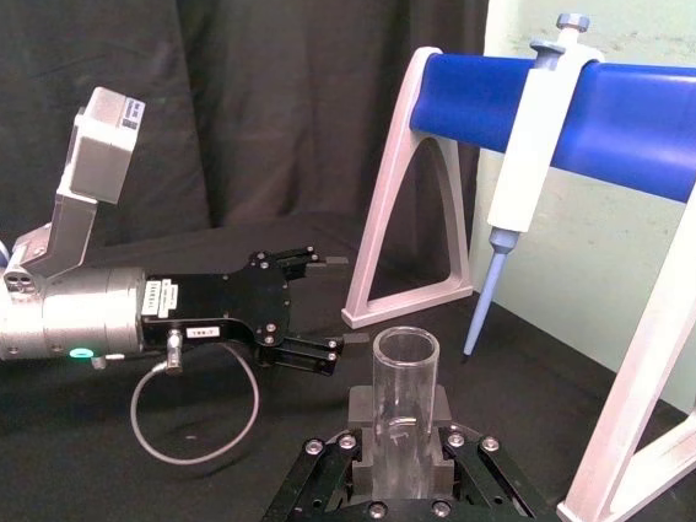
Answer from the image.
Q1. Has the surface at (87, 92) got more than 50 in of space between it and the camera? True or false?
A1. False.

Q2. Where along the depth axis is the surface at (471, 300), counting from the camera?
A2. 58.5 cm.

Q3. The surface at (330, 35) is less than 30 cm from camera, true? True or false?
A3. False.

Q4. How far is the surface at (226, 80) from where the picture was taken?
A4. 69.3 cm.

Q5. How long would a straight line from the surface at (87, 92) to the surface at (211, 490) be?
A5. 51.8 cm.

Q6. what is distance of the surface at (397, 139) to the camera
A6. 45.7 cm.

